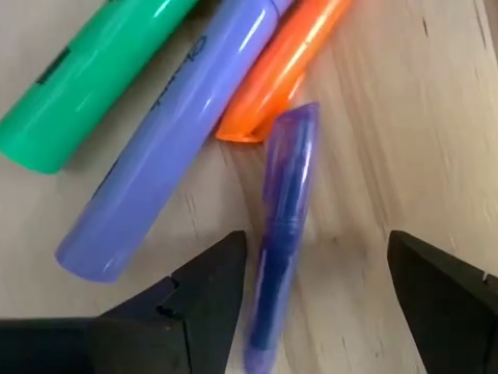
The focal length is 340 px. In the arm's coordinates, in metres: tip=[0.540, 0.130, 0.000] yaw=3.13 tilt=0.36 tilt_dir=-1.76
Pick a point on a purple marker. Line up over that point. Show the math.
Purple marker: at (281, 222)
Going straight down, the gripper lands at: (316, 245)
Gap right in the picture ≈ -0.012 m
Gap up in the picture ≈ 0.009 m
Picture right, in the arm's axes = (cos(yaw), sin(yaw)) = (cos(3.13), sin(3.13)) = (-1.000, 0.012)
Picture up, in the arm's axes = (-sin(yaw), cos(yaw)) = (-0.012, -1.000)
Move = gap right * picture right + gap up * picture up = -0.012 * (-1.000, 0.012) + 0.009 * (-0.012, -1.000) = (0.012, -0.009) m
Target = tip + move = (0.540, 0.130) + (0.012, -0.009) = (0.552, 0.121) m
Distance to move = sqrt(0.012^2 + (-0.009)^2) = 0.015 m
Lined up before the move (within 0.02 m)? 0.015 < 0.02, so yes
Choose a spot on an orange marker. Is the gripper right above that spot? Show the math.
Orange marker: at (283, 67)
Going straight down, the gripper lands at: (316, 245)
Gap right in the picture ≈ -0.012 m
Gap up in the picture ≈ 0.053 m
Picture right, in the arm's axes = (cos(yaw), sin(yaw)) = (cos(3.13), sin(3.13)) = (-1.000, 0.012)
Picture up, in the arm's axes = (-sin(yaw), cos(yaw)) = (-0.012, -1.000)
Move = gap right * picture right + gap up * picture up = -0.012 * (-1.000, 0.012) + 0.053 * (-0.012, -1.000) = (0.011, -0.053) m
Target = tip + move = (0.540, 0.130) + (0.011, -0.053) = (0.551, 0.077) m
Distance to move = sqrt(0.011^2 + (-0.053)^2) = 0.054 m
Lined up (within 0.02 m)? 0.054 >= 0.02, so no
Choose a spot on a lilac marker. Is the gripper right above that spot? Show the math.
Lilac marker: at (174, 136)
Going straight down, the gripper lands at: (316, 245)
Gap right in the picture ≈ -0.040 m
Gap up in the picture ≈ 0.032 m
Picture right, in the arm's axes = (cos(yaw), sin(yaw)) = (cos(3.13), sin(3.13)) = (-1.000, 0.012)
Picture up, in the arm's axes = (-sin(yaw), cos(yaw)) = (-0.012, -1.000)
Move = gap right * picture right + gap up * picture up = -0.040 * (-1.000, 0.012) + 0.032 * (-0.012, -1.000) = (0.040, -0.032) m
Target = tip + move = (0.540, 0.130) + (0.040, -0.032) = (0.580, 0.098) m
Distance to move = sqrt(0.040^2 + (-0.032)^2) = 0.051 m
Lined up (within 0.02 m)? 0.051 >= 0.02, so no
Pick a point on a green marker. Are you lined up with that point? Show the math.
Green marker: at (87, 77)
Going straight down, the gripper lands at: (316, 245)
Gap right in the picture ≈ -0.062 m
Gap up in the picture ≈ 0.046 m
Picture right, in the arm's axes = (cos(yaw), sin(yaw)) = (cos(3.13), sin(3.13)) = (-1.000, 0.012)
Picture up, in the arm's axes = (-sin(yaw), cos(yaw)) = (-0.012, -1.000)
Move = gap right * picture right + gap up * picture up = -0.062 * (-1.000, 0.012) + 0.046 * (-0.012, -1.000) = (0.061, -0.047) m
Target = tip + move = (0.540, 0.130) + (0.061, -0.047) = (0.601, 0.083) m
Distance to move = sqrt(0.061^2 + (-0.047)^2) = 0.077 m
Lined up (within 0.02 m)? 0.077 >= 0.02, so no
